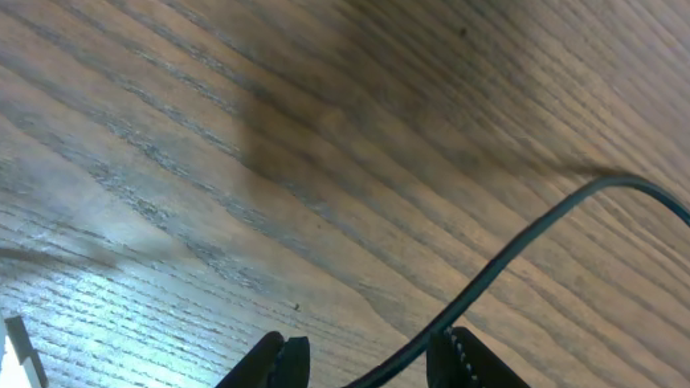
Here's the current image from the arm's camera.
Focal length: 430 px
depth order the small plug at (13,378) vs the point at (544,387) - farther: point at (544,387)
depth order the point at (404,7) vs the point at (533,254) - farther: point at (533,254)
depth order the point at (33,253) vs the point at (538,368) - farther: point at (538,368)
